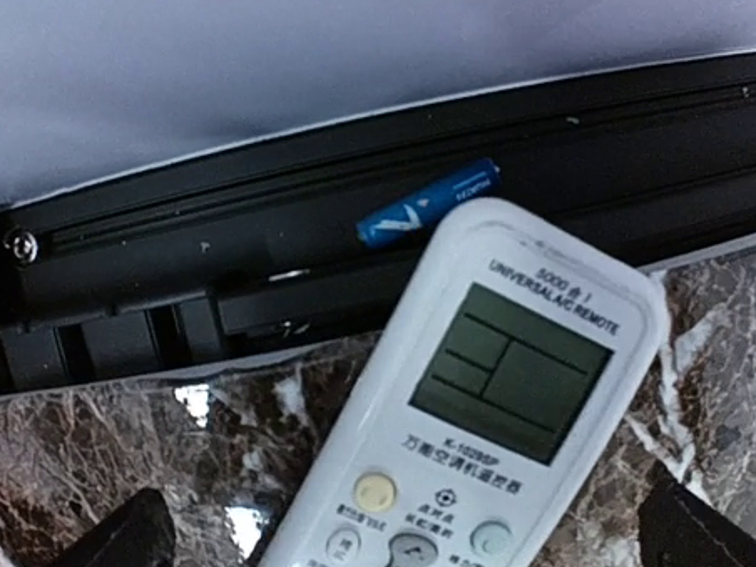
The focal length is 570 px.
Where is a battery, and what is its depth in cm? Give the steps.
Location: (418, 209)
Opposite edges: (362, 239), (499, 170)
Apparent size = √((499 - 362)² + (239 - 170)²) = 153 px
True size ≈ 4.3 cm
Distance = focal length · true size / apparent size = 570 · 4.3 / 153 = 16.0 cm
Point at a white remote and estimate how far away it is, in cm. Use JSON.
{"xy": [507, 363], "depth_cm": 9.8}
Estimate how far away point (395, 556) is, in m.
0.10
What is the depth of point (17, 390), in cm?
13.3
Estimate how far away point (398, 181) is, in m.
0.16
